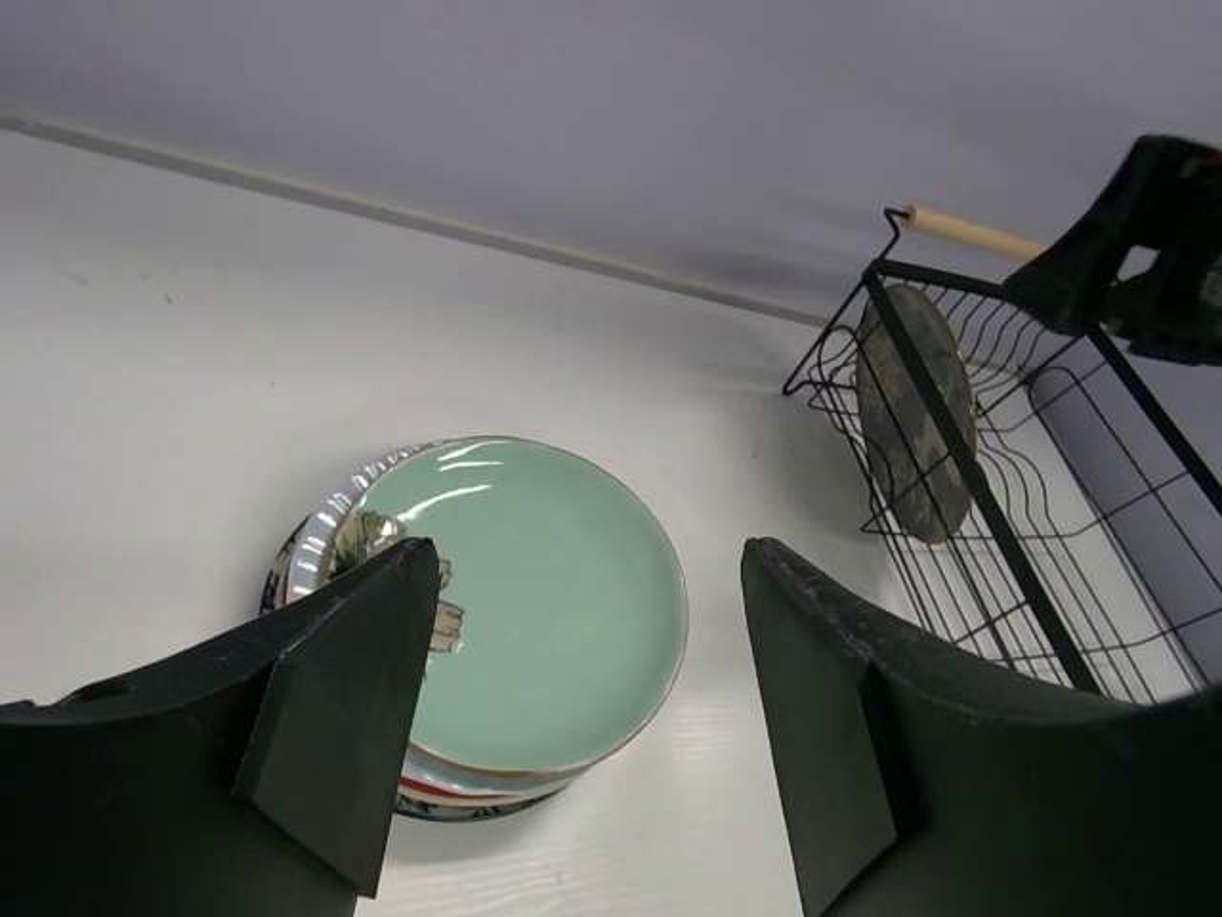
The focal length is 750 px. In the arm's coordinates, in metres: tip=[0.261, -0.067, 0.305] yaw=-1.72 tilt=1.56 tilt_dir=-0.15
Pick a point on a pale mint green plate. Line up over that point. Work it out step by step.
Pale mint green plate: at (537, 602)
Spot straight below the gripper: (374, 846)
Gap right in the image ≈ 0.059 m
Gap up in the image ≈ 0.122 m
Image right, in the arm's axes = (cos(yaw), sin(yaw)) = (cos(-1.72), sin(-1.72)) = (-0.149, -0.989)
Image up, in the arm's axes = (-sin(yaw), cos(yaw)) = (0.989, -0.149)
Move = gap right × image right + gap up × image up = 0.059 × (-0.149, -0.989) + 0.122 × (0.989, -0.149) = (0.112, -0.077) m
New position = tip + move = (0.261, -0.067) + (0.112, -0.077) = (0.373, -0.144) m
Length of the move = √(0.112² + (-0.077)²) = 0.136 m
Lined up to begin with (within 0.02 m)? 0.136 ≥ 0.02, so no
